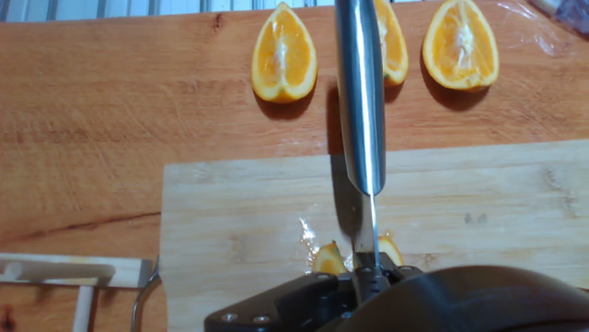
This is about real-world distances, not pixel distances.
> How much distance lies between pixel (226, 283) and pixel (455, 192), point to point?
169 millimeters.
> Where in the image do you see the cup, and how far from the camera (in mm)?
I can't spot any cup.
